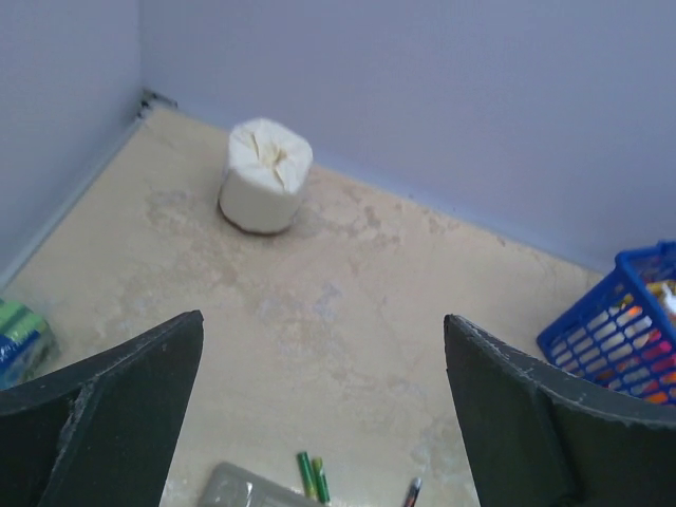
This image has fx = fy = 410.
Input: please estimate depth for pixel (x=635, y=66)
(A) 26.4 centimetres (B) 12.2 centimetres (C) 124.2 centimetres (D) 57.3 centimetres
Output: D
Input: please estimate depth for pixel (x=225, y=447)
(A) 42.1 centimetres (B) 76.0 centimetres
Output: A
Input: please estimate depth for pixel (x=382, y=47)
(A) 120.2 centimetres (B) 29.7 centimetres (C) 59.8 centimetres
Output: C
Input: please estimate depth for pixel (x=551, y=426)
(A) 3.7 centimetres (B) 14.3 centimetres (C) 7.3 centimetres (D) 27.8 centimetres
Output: C
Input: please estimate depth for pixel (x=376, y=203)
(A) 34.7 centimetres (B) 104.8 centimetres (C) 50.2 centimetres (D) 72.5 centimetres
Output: D
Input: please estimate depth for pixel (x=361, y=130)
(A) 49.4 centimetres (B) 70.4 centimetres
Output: B
